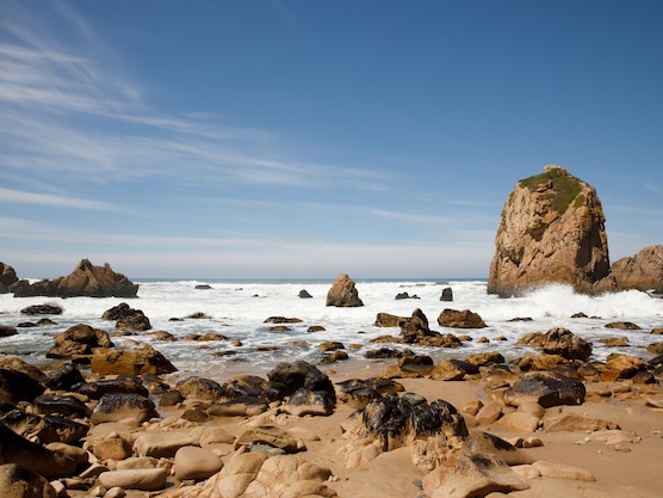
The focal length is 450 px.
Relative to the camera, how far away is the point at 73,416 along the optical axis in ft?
26.4

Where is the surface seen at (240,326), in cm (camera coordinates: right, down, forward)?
(-475, 406, 2353)

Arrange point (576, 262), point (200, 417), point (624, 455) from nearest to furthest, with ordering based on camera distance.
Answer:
point (624, 455) < point (200, 417) < point (576, 262)

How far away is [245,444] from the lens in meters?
6.01

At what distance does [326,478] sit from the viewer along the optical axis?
4.92 metres

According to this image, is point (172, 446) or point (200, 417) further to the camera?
point (200, 417)

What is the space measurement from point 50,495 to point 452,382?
9.10m

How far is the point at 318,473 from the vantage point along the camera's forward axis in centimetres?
490

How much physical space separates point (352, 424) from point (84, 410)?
5.05 meters

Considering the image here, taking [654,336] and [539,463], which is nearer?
[539,463]

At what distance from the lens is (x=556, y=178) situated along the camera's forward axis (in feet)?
162

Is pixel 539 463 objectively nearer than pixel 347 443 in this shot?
Yes

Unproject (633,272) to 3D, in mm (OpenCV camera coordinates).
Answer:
(36474, 2902, 53244)

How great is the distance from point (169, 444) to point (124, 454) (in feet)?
1.84

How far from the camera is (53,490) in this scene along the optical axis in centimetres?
440

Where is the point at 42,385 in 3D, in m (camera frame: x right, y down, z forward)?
(-6.72, 3.17, 10.58)

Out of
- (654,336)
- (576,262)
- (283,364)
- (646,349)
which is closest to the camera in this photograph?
(283,364)

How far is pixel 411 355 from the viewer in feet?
45.5

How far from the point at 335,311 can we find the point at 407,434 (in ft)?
80.5

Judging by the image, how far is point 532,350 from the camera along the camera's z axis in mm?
15999

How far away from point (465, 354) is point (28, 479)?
13.5 m

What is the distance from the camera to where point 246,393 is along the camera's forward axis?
31.7ft

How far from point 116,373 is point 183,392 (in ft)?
13.2
